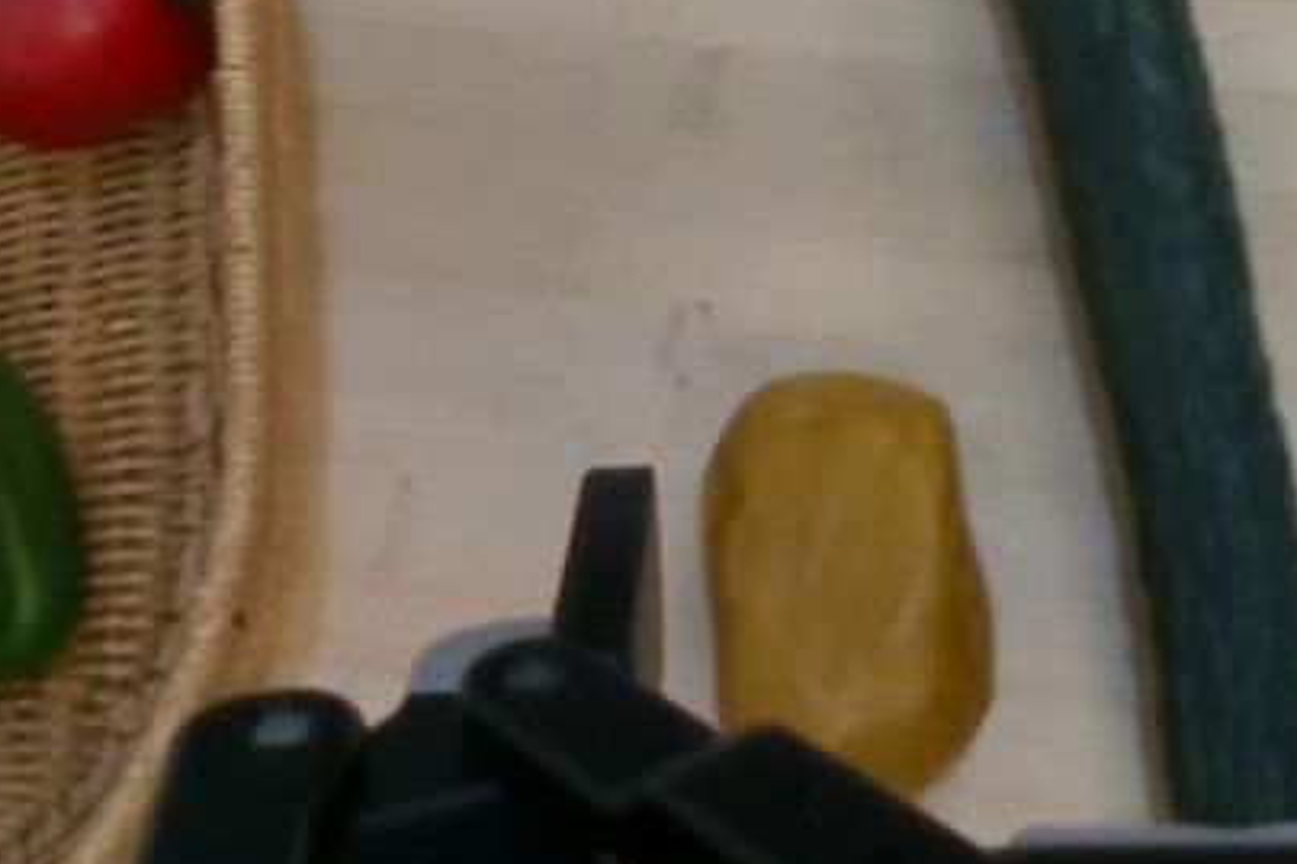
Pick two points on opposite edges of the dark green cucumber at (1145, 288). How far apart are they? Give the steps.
True size ≈ 3.6 cm
Edge pixels: (1082, 302), (1248, 266)
Size in the image = √((1248 − 1082)² + (302 − 266)²) = 170 px
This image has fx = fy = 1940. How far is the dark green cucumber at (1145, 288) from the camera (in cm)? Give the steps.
Depth = focal length × true size / size in the image = 1940 × 3.6 / 170 = 41.1 cm
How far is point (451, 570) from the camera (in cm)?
47.0
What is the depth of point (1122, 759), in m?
0.42
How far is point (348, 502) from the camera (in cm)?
48.3
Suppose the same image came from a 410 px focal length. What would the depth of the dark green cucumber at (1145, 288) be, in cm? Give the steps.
Depth = focal length × true size / size in the image = 410 × 3.6 / 170 = 8.7 cm
